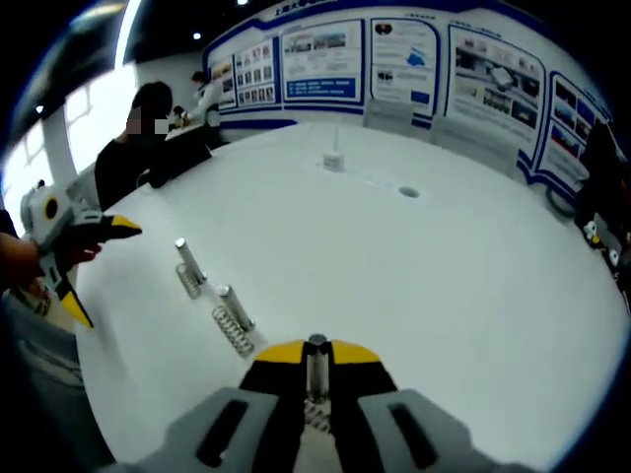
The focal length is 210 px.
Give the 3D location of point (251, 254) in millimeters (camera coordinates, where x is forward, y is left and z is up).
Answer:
(242, 81, -14)

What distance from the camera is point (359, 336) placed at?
165 millimetres

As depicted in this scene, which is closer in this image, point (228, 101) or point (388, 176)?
point (388, 176)

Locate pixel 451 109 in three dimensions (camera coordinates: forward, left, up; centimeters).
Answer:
(129.3, -118.9, 120.5)

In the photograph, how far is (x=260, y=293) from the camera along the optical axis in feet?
0.657

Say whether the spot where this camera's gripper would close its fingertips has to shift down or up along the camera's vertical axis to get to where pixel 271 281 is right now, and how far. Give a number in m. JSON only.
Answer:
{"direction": "up", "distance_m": 0.022}

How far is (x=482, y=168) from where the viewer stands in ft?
1.863

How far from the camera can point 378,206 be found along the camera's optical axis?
32.1 cm

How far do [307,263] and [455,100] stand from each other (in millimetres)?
2029

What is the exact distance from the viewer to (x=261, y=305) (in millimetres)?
189

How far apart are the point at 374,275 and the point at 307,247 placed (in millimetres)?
86

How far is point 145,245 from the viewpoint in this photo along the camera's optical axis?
0.258 metres

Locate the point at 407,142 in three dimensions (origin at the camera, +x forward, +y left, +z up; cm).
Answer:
(70.1, -35.2, 40.2)

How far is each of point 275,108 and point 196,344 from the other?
317.0 centimetres

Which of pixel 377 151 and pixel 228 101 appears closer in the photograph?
pixel 377 151

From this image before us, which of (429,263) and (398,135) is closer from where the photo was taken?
(429,263)

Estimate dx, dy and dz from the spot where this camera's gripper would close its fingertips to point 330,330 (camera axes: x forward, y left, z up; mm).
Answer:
(45, -6, -15)

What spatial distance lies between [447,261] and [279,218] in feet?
0.788

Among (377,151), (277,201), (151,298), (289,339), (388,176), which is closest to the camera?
(289,339)

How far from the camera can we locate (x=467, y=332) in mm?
154

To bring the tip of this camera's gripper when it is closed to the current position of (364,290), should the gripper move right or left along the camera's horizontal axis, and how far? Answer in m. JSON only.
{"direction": "right", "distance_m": 0.042}

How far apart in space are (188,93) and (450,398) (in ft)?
16.574

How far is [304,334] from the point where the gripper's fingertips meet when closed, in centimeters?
4.9

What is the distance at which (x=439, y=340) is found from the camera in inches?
6.06

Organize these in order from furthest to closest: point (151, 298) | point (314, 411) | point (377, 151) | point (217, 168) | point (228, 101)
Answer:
point (228, 101), point (377, 151), point (217, 168), point (151, 298), point (314, 411)

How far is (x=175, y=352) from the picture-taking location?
0.142 m

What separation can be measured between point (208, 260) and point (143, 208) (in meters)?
0.324
